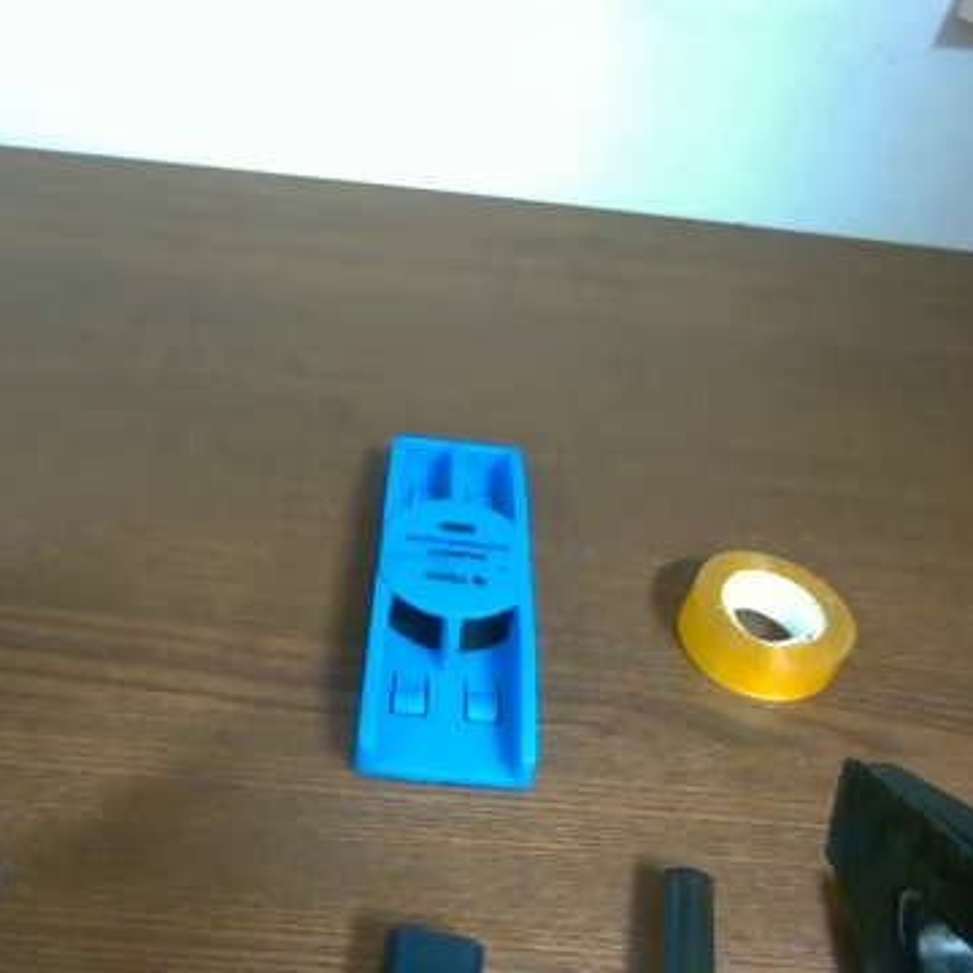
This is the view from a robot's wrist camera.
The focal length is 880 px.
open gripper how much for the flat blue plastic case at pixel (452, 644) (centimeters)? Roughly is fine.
Just about 5 cm.

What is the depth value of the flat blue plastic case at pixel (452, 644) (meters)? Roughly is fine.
Its depth is about 0.28 m.

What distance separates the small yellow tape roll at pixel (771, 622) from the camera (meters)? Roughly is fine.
The small yellow tape roll at pixel (771, 622) sits about 0.32 m away.

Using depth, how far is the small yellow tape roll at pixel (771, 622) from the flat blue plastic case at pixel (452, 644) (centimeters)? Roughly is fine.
It comes to 13 cm.

